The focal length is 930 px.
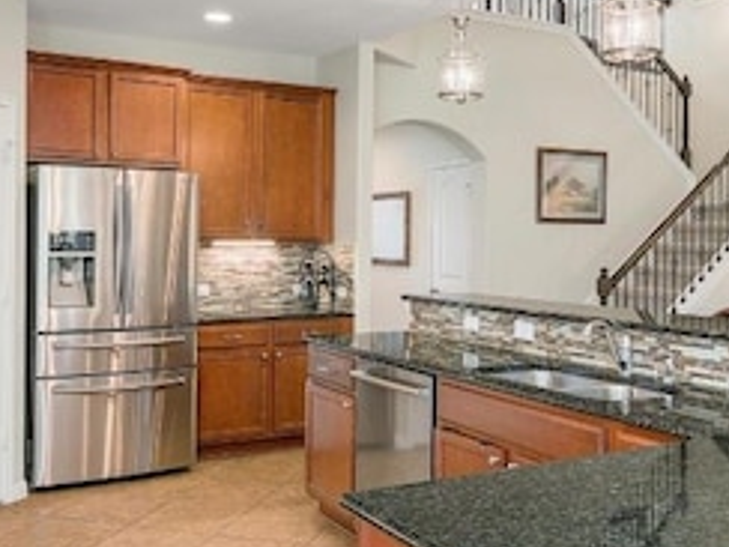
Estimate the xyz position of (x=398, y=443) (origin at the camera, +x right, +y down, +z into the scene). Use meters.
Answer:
(0.14, 0.72, 3.88)

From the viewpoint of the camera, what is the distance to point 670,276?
8.30 metres

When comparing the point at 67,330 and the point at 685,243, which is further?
the point at 685,243

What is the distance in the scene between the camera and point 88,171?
5211 millimetres

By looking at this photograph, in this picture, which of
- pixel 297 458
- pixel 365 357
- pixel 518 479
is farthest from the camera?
pixel 297 458

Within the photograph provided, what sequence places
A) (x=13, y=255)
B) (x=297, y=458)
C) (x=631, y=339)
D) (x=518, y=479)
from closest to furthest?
(x=518, y=479) < (x=631, y=339) < (x=13, y=255) < (x=297, y=458)

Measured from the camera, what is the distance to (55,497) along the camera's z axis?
16.5ft

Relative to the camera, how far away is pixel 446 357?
158 inches

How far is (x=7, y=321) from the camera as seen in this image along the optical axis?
16.0ft

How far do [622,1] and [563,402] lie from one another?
4.86ft

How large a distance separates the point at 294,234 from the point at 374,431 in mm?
2712

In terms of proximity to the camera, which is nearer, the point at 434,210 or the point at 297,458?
the point at 297,458

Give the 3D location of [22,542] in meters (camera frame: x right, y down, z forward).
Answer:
(-1.59, 1.25, 4.29)

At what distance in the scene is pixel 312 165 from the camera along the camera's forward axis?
6.55 meters

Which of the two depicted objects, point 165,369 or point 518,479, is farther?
point 165,369

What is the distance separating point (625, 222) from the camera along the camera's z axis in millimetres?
8465

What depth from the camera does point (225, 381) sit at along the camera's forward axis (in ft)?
19.9

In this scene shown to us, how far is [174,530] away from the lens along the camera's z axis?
4515 millimetres

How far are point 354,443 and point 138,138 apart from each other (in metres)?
2.61

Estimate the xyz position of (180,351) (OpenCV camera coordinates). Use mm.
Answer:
(-1093, 468, 5551)

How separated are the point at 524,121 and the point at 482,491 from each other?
252 inches

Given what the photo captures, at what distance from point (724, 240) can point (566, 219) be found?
55.5 inches

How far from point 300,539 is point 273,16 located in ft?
10.1
